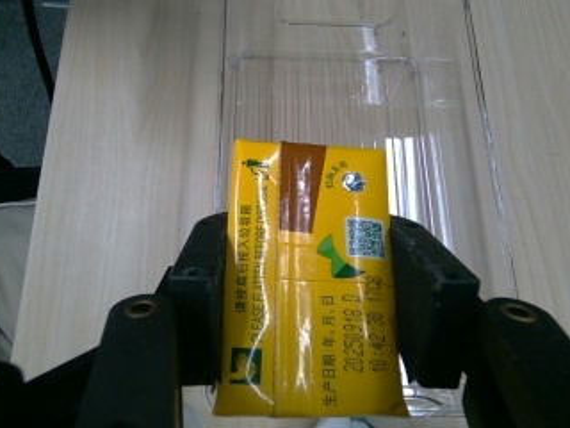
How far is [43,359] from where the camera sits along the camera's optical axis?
243 mm

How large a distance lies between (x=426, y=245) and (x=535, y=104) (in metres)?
0.319

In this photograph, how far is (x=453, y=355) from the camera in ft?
0.239

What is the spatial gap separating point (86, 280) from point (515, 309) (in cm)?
26.1

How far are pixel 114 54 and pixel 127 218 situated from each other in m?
0.142

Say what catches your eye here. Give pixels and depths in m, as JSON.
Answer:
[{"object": "yellow rectangular drink carton", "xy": [305, 295], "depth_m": 0.081}]

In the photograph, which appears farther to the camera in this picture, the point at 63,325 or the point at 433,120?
the point at 433,120

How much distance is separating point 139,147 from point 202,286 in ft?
0.819

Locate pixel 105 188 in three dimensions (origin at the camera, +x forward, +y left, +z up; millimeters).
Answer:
(278, 132, 19)

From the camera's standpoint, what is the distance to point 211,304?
69 millimetres

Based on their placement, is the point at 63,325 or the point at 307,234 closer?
the point at 307,234

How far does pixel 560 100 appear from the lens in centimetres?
33.1

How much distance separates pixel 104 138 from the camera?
0.289 meters

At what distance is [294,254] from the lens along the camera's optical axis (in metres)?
0.083

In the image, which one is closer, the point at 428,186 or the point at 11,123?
the point at 428,186

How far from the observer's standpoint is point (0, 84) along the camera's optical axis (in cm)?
99.5

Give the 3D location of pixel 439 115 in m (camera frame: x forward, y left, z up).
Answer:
(0.316, -0.123, 0.080)

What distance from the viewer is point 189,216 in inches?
10.90
